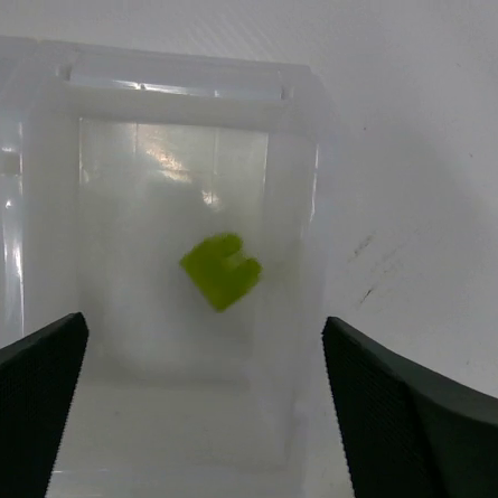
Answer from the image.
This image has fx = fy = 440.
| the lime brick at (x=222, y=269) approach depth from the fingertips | 7.2 centimeters |
